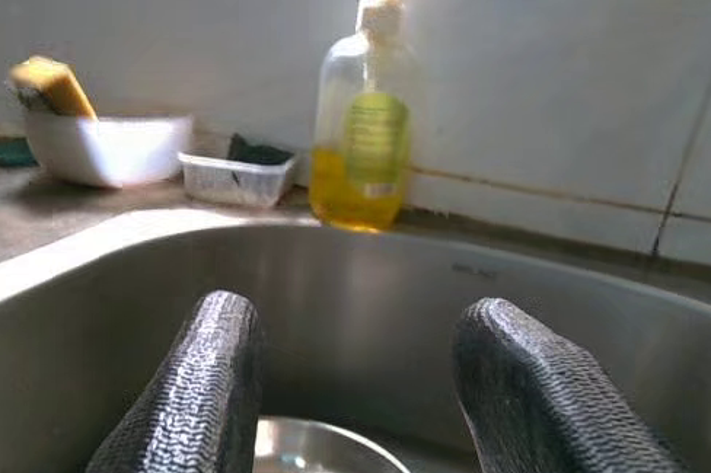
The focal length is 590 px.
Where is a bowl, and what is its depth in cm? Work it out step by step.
Location: (112, 153)
Edges: (31, 147), (177, 153)
Apparent size = sqrt((177 - 31)**2 + (153 - 147)**2) = 146 px
Physical size ~ 11.1 cm
Distance = focal length * physical size / apparent size = 590 * 11.1 / 146 = 44.9 cm
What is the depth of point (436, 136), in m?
0.446
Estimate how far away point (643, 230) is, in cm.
41.8
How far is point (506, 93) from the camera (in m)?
0.420
